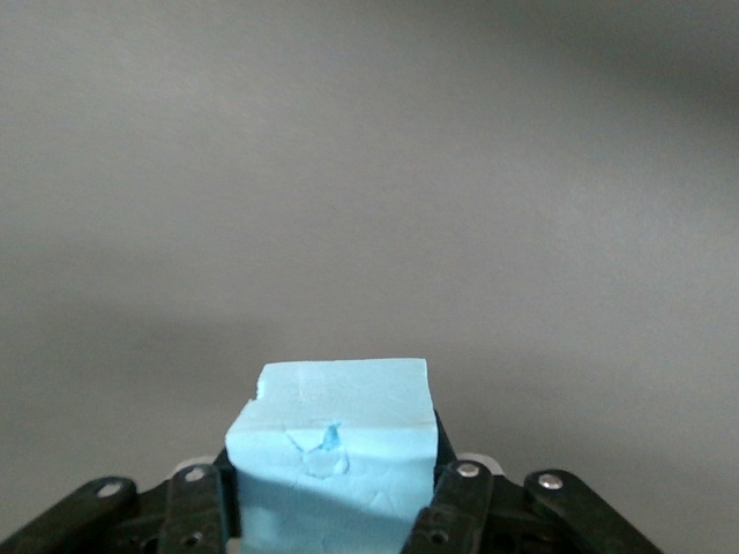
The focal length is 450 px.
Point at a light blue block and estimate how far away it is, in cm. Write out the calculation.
Pixel: (331, 449)
Edge pixels: (229, 456), (435, 456)
Size in the image = 435 − 229 = 206 px
Actual size ≈ 5.7 cm
Distance = focal length × actual size ÷ size in the image = 450 × 5.7 ÷ 206 = 12.5 cm
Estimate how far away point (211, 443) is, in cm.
35.8
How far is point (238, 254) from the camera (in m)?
0.34
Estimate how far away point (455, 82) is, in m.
0.33
